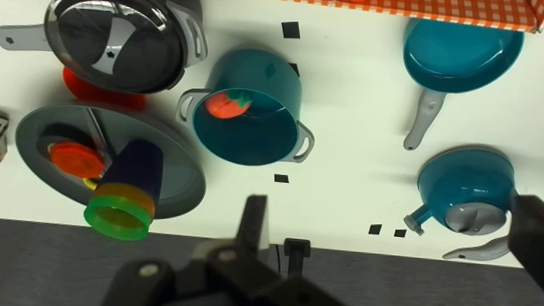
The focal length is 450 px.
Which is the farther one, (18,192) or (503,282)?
(503,282)

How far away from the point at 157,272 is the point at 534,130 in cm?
55.8

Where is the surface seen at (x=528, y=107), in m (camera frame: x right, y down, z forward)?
(0.303, -0.054, 0.513)

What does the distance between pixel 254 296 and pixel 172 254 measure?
45.58 inches

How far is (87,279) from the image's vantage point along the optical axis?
1.155 meters

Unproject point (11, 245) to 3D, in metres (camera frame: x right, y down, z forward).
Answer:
(-0.658, 0.235, 1.183)

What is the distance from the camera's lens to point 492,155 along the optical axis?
568 mm

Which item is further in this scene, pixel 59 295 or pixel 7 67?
pixel 59 295

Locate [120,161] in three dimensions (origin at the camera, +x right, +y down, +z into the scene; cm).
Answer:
(-18.5, 1.1, 56.5)

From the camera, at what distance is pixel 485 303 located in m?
1.219

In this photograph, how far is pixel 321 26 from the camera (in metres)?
0.466

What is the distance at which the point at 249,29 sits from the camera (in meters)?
0.479

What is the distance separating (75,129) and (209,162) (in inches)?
7.02

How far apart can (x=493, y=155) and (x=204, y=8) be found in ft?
1.317

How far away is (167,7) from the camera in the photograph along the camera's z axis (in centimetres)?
38.3

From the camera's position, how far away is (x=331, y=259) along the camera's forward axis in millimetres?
1239

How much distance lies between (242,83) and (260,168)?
23.0 cm

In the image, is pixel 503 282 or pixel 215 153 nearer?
pixel 215 153

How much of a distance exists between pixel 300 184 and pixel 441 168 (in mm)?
204

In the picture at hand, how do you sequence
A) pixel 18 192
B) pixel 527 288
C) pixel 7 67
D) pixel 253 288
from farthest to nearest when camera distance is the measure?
pixel 527 288, pixel 18 192, pixel 7 67, pixel 253 288

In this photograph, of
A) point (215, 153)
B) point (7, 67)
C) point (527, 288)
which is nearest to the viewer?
point (215, 153)

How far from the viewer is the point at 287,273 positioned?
2.712 feet

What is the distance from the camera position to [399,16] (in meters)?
0.448
